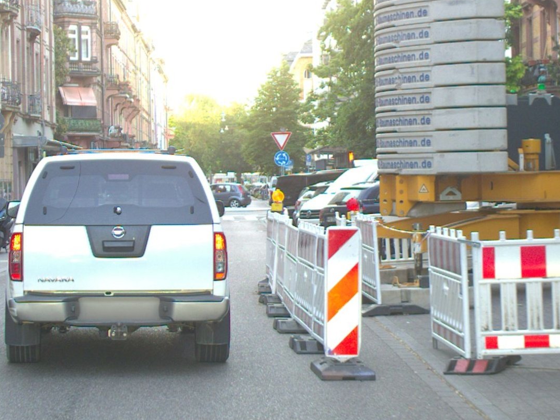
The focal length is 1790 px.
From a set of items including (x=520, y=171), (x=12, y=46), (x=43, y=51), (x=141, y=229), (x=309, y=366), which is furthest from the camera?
(x=43, y=51)

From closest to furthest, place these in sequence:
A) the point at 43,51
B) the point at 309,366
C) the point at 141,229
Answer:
the point at 141,229
the point at 309,366
the point at 43,51

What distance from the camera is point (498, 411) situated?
12.3 meters

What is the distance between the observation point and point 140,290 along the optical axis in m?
13.9

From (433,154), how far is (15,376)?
387 inches

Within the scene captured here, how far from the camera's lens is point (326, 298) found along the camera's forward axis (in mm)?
17083

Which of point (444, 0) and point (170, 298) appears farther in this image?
point (444, 0)

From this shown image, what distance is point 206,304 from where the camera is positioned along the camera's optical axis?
13.8 metres

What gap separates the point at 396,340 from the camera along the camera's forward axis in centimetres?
1780

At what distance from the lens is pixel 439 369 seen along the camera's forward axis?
49.4 ft

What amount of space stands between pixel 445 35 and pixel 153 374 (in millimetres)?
9345

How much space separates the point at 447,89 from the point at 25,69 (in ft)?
152

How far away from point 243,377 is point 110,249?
4.83 ft

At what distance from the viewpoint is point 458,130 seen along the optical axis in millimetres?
22550

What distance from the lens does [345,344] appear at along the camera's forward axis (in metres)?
14.3

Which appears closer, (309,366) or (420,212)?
(309,366)

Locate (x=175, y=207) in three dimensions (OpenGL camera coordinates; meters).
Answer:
(-0.90, 0.02, -15.37)

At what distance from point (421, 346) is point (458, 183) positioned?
21.1 ft

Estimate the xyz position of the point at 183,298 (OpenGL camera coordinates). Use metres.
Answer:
(-0.75, -0.69, -13.92)

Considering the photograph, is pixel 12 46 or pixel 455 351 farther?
pixel 12 46

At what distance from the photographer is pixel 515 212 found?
2320 cm

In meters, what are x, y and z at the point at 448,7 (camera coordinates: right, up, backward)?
(2.10, 2.51, -22.51)

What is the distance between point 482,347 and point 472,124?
19.8 ft
